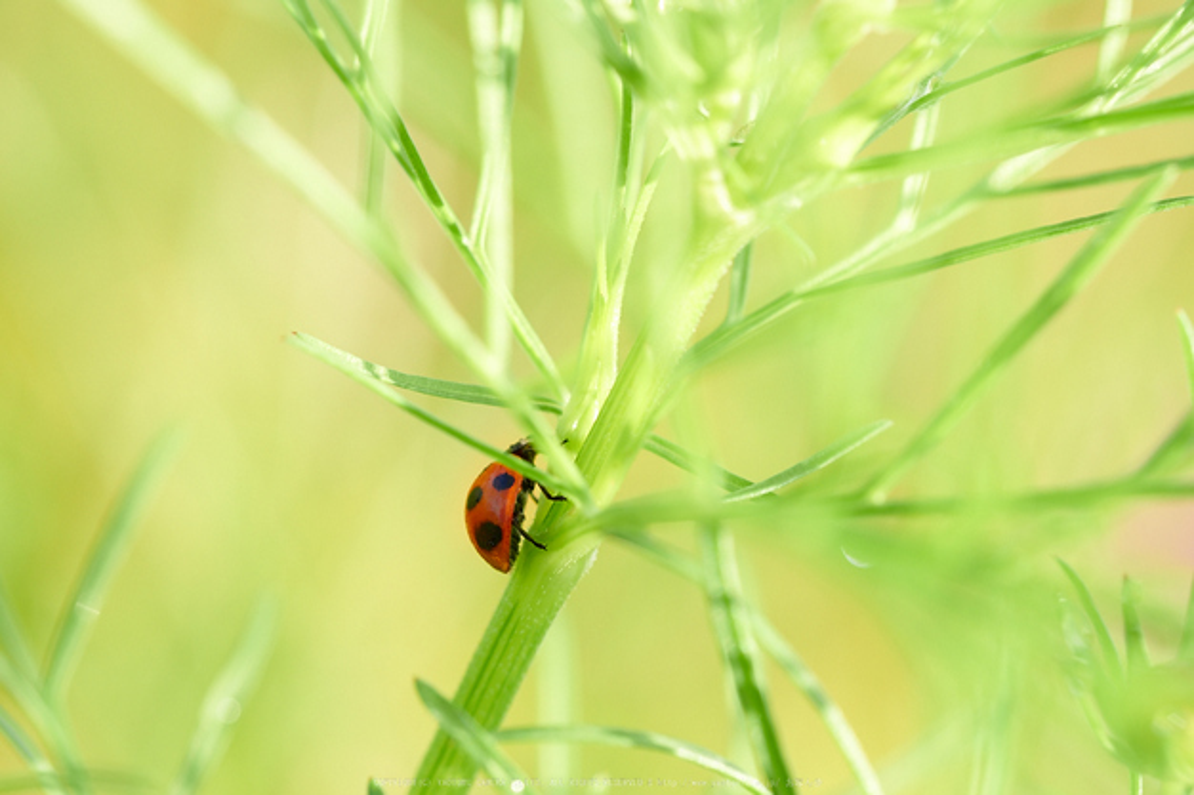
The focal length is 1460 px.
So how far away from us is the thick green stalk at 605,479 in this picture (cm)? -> 6.6 cm.
